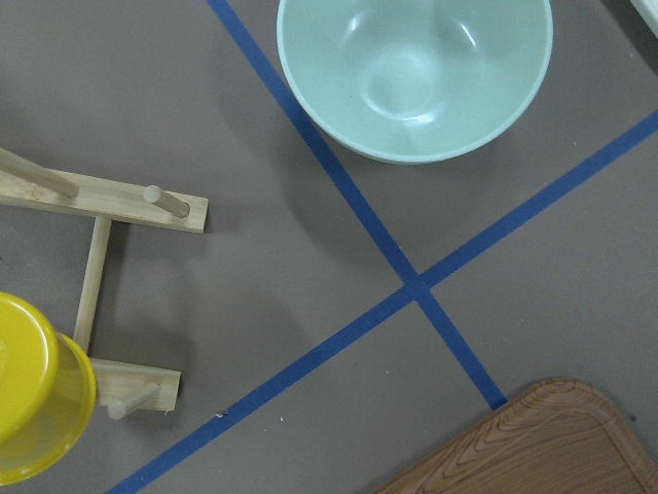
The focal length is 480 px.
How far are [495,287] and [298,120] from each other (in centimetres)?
15.3

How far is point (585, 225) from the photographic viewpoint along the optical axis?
280mm

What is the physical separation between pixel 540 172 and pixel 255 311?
7.38 inches

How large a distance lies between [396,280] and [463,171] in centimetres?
7.6

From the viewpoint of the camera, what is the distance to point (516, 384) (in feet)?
0.894

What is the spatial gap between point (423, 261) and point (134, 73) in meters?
0.210

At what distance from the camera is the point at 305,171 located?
28.6 centimetres

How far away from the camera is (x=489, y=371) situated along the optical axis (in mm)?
274

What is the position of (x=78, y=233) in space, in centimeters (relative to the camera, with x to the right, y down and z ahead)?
(-15.0, -1.0, 28.6)

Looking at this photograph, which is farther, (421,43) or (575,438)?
(421,43)

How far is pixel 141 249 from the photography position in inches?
11.21

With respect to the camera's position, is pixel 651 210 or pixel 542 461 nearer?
pixel 542 461

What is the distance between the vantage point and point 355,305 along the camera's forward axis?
27.9 cm

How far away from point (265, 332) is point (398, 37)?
19.1 centimetres

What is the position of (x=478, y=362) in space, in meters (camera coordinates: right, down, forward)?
(0.086, 0.065, 0.274)

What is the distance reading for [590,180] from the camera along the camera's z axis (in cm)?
28.2

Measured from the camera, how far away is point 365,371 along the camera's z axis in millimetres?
276

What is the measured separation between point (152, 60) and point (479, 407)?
11.18 inches

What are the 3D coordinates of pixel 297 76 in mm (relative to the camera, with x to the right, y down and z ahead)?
(-16, -86, 238)

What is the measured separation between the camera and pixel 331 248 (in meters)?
0.282
